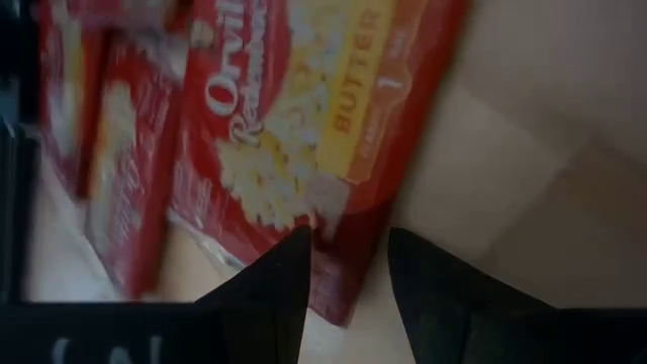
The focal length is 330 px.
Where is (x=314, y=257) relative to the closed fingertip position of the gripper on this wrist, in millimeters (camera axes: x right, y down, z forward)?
(-14, 6, 2)

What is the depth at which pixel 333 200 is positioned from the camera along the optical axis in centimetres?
10.5

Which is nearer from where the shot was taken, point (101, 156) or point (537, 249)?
point (537, 249)

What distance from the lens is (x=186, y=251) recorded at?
17.5cm

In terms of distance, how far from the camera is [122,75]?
0.587 feet

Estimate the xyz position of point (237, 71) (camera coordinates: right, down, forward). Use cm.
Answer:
(-3.3, -4.3, 12.3)

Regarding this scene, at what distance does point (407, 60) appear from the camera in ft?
0.282

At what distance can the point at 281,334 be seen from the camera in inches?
2.49

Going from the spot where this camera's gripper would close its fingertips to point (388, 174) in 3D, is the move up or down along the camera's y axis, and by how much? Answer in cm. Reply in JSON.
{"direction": "up", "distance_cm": 2.2}

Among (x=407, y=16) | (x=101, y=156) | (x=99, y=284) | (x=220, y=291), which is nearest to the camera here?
(x=220, y=291)

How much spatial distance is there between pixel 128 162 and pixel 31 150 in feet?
0.827

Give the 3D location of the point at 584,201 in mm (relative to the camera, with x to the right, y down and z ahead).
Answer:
(59, 4, 73)

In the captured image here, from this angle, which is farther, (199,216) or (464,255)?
(199,216)

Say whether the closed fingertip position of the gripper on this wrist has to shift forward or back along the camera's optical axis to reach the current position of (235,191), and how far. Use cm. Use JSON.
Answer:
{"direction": "forward", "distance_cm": 2.3}

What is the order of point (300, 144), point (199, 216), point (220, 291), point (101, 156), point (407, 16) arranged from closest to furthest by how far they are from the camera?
1. point (220, 291)
2. point (407, 16)
3. point (300, 144)
4. point (199, 216)
5. point (101, 156)

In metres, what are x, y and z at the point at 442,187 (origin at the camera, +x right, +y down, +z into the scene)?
(0.033, 0.001, 0.092)

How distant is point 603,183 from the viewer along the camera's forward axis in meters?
0.071

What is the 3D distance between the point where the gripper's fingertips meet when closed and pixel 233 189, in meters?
0.056

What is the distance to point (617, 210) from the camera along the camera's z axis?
70mm

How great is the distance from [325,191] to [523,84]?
0.201 feet

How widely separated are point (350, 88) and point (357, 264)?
55 mm

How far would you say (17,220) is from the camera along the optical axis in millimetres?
371

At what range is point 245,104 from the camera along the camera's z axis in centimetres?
12.3

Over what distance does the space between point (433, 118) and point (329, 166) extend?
1.34 inches

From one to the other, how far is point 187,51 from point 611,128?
15.2cm

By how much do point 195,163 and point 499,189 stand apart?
4.78 inches

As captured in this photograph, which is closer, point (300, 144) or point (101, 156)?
point (300, 144)
